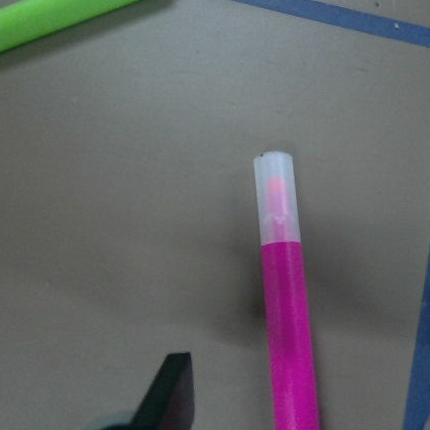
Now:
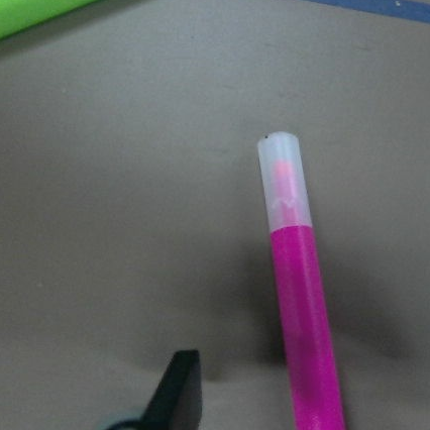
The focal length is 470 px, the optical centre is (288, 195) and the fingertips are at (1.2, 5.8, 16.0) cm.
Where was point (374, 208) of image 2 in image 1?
[361, 225]
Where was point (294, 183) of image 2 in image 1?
[285, 201]
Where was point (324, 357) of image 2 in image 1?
[304, 365]
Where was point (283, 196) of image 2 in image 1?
[274, 212]
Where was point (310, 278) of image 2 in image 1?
[295, 291]
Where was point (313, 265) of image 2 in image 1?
[299, 280]
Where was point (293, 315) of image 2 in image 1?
[277, 323]
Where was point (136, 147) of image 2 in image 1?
[140, 158]
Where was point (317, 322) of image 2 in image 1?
[299, 332]
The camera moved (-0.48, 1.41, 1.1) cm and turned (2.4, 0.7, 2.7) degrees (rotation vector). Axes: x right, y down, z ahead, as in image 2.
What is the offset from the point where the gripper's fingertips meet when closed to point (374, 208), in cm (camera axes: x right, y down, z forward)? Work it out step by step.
Match in image 1: (361, 225)
Lens distortion: small
With the camera's turn undone = (361, 225) rotated by (-2.4, -0.7, -2.7) degrees = (357, 241)
Parallax in y = 241 − 208 = 33 px
Pixels from centre = 241 − 195 = 46 px
Depth = (focal length × move down − pixels from centre × move ahead) / parallax = (470 × 1.41 − 46 × 1.1) / 33 = (662.7 − 50.6) / 33 = 612.1 / 33 = 18.5 cm
Right of the camera = (x − centre x) × depth / focal length = (374 − 288) × 18.5 / 470 = 3.4 cm
Down from the camera = (y − centre y) × depth / focal length = (208 − 195) × 18.5 / 470 = 0.5 cm
From the fingertips = (right, down, depth) − fingertips = (3.4, 0.5, 18.5) − (1.2, 5.8, 16.0) = (2.2, -5.3, 2.5) cm
Would closing now pinch that exact spot? no
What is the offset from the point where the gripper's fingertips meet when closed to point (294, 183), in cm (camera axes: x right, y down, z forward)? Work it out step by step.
Match in image 1: (285, 201)
Lens distortion: small
With the camera's turn undone = (285, 201) rotated by (-2.4, -0.7, -2.7) degrees = (280, 221)
Parallax in y = 221 − 183 = 38 px
Pixels from centre = 221 − 195 = 26 px
Depth = (focal length × move down − pixels from centre × move ahead) / parallax = (470 × 1.41 − 26 × 1.1) / 38 = (662.7 − 28.6) / 38 = 634.1 / 38 = 16.7 cm
Right of the camera = (x − centre x) × depth / focal length = (294 − 288) × 16.7 / 470 = 0.2 cm
Down from the camera = (y − centre y) × depth / focal length = (183 − 195) × 16.7 / 470 = -0.4 cm
From the fingertips = (right, down, depth) − fingertips = (0.2, -0.4, 16.7) − (1.2, 5.8, 16.0) = (-1.0, -6.2, 0.7) cm
Would closing now pinch that exact spot? no
